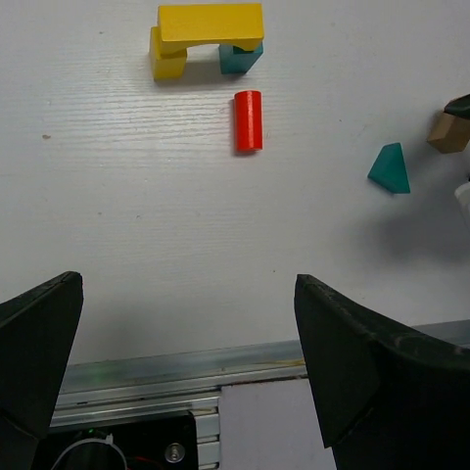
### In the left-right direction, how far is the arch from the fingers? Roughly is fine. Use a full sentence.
Relative to the jaws, the side-to-side position of the arch is 11 mm to the right.

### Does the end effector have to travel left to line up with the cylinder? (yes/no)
No.

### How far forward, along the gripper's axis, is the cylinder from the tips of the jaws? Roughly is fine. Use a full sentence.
In the gripper's forward direction, the gap from the tips to the cylinder measures 211 mm.

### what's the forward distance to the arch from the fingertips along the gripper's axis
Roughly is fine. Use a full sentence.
Along where the gripper points, the separation between its tips and the arch is 208 mm.

